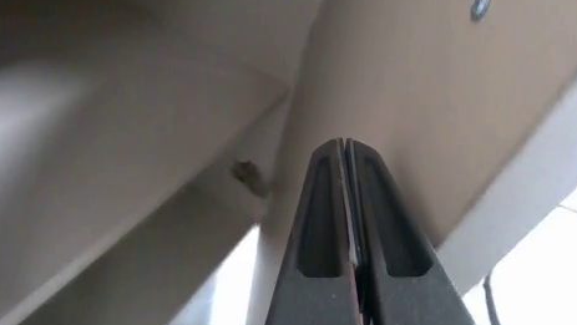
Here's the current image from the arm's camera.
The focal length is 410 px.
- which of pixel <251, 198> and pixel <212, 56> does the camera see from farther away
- Pixel <251, 198>
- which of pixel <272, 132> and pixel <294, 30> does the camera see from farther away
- Pixel <272, 132>
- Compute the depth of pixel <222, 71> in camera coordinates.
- 47.2 centimetres
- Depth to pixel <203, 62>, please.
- 47.2 centimetres
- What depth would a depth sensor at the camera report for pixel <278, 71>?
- 48.0 centimetres
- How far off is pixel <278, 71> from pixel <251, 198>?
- 22.1 centimetres
